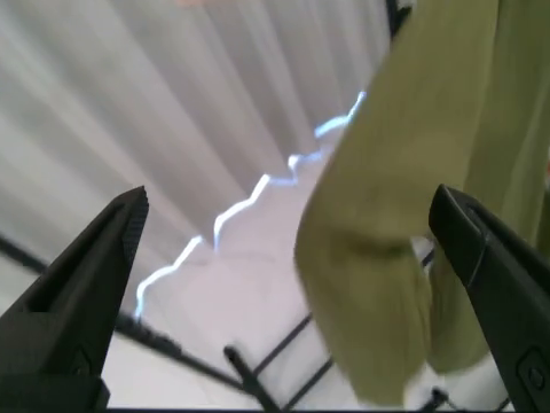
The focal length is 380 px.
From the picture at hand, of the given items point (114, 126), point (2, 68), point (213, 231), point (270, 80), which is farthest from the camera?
point (213, 231)

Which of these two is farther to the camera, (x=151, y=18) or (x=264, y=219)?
(x=264, y=219)

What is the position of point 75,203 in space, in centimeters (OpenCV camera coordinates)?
(-63.1, -0.9, 114.0)

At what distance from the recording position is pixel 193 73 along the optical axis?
1133 mm

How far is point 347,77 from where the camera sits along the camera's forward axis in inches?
59.74

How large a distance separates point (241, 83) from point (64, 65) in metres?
0.52

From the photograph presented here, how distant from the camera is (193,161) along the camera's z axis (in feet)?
4.27

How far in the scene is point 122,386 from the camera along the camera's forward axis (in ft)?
4.09

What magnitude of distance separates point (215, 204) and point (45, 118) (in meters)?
0.68

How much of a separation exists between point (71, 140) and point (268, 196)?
0.76 m

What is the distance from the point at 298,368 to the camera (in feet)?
3.55

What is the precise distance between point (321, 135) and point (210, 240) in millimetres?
646

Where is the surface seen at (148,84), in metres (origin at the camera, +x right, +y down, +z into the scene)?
(-0.373, -0.360, 1.075)

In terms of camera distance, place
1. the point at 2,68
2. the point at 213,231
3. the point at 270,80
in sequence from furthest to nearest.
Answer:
the point at 213,231, the point at 270,80, the point at 2,68

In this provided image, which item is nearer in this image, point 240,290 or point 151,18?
point 151,18

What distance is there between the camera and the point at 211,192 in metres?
1.43

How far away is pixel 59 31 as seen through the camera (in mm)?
889

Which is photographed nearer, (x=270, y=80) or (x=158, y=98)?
(x=158, y=98)

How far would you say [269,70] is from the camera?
1.26 metres

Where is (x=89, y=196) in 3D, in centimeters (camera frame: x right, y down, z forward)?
(-59.0, -3.1, 115.5)

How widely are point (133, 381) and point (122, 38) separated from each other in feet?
3.57

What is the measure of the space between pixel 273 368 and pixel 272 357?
3.3cm

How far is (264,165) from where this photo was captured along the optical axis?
150.4 centimetres
